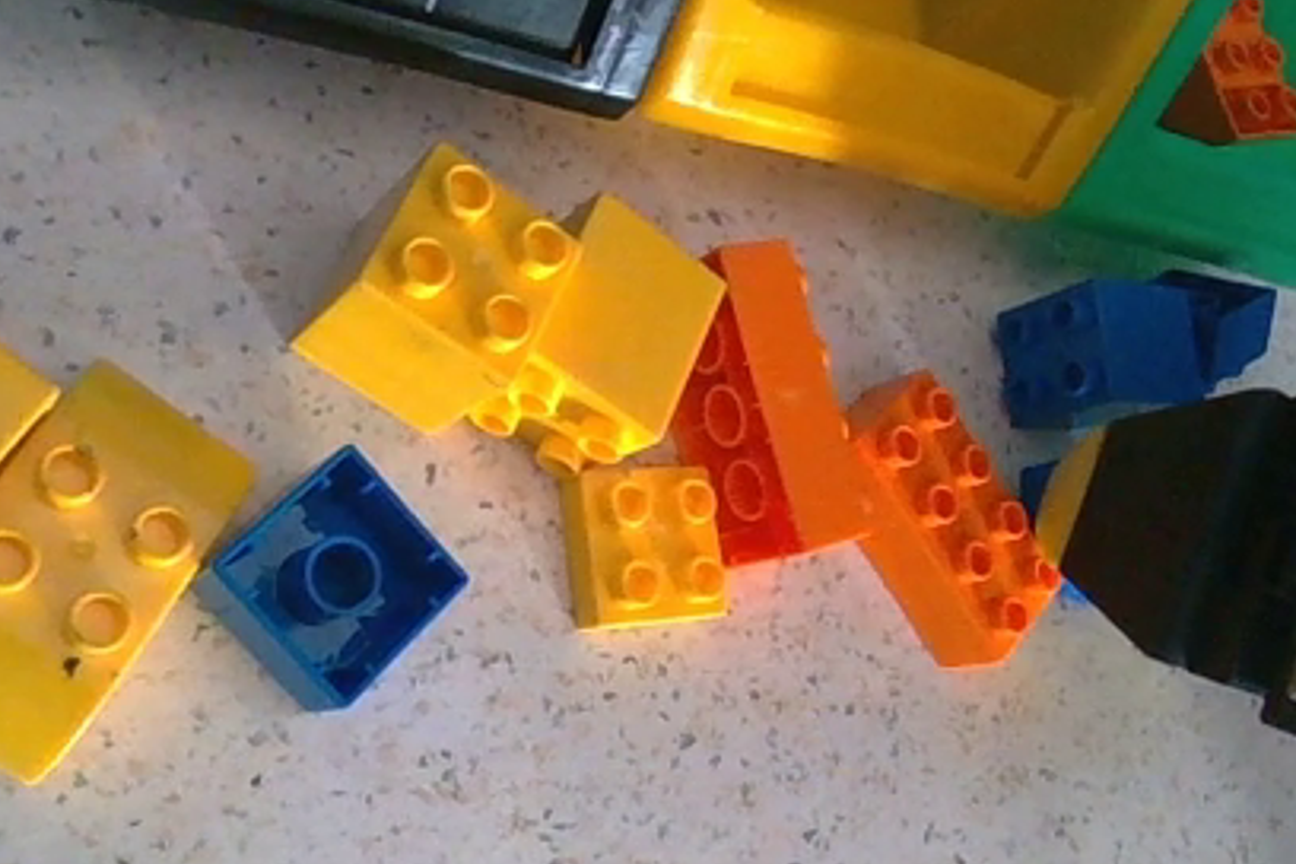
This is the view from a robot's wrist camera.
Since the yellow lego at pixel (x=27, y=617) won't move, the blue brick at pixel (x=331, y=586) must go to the left in the image to meet it.
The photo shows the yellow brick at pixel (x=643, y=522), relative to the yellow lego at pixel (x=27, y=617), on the right.
